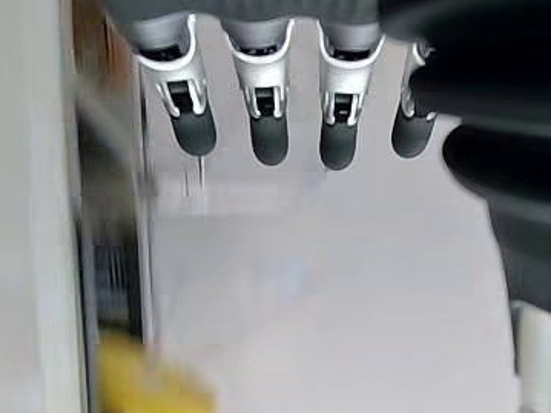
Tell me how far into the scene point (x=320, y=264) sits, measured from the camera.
82.8 cm.
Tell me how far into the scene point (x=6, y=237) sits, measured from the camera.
26.4 cm.
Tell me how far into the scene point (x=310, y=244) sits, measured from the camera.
83.0 cm.
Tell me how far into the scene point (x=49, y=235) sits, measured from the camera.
27.4 cm.
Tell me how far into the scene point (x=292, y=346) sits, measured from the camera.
81.2 cm.
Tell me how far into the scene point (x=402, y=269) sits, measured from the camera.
84.1 cm.
